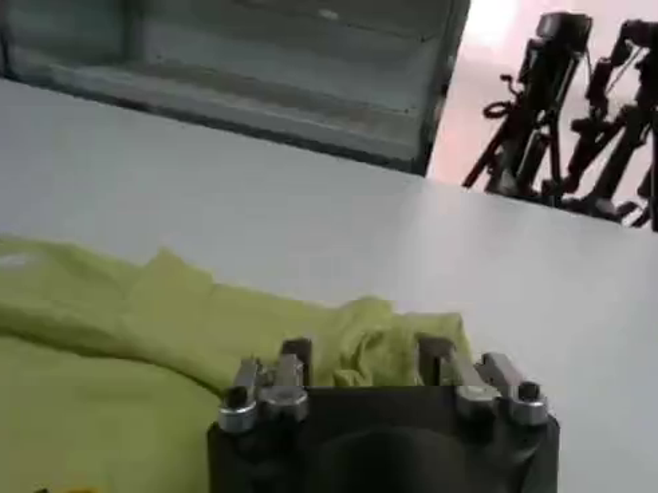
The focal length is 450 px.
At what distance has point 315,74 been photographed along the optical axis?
133.0 cm

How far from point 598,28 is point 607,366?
1444 mm

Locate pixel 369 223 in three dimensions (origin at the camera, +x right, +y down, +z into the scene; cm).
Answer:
(3.9, -2.2, 41.8)

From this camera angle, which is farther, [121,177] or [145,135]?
[145,135]

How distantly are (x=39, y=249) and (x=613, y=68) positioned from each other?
1137 millimetres

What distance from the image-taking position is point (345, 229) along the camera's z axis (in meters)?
0.396

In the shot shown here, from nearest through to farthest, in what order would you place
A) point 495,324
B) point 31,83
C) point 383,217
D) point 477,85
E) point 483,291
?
1. point 495,324
2. point 483,291
3. point 383,217
4. point 31,83
5. point 477,85

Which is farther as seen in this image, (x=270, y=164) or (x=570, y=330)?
(x=270, y=164)

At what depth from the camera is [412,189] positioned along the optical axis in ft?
1.717

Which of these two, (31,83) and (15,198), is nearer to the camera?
(15,198)

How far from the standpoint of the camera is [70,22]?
1149 mm

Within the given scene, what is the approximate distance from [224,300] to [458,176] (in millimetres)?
1269

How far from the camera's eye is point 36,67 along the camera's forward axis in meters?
1.087

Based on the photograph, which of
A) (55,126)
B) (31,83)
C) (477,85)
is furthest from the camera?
(477,85)

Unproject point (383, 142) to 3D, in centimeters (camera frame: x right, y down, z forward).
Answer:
(12.7, -23.7, 101.4)

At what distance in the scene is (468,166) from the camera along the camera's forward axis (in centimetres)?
139.9

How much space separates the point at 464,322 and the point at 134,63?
4.487 ft

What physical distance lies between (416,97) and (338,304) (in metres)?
1.137

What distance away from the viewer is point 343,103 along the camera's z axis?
4.182ft

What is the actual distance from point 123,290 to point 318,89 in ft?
3.886

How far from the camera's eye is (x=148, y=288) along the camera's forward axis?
0.906 feet

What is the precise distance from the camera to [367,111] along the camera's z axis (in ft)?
4.097

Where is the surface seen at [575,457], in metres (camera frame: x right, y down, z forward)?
(0.119, 0.102, 0.203)
